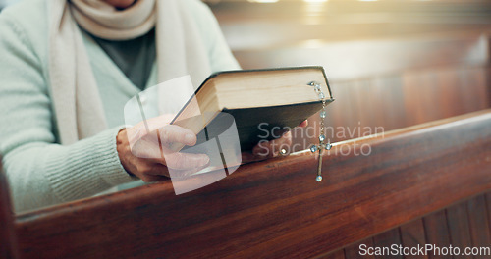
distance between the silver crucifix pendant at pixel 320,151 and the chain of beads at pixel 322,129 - 2.9 centimetres
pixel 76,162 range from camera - 48.7 centimetres
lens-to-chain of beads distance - 44.0 centimetres
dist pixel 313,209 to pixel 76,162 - 31.5 centimetres
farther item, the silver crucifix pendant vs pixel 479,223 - pixel 479,223
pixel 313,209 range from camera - 44.4 centimetres
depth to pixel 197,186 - 37.8 centimetres
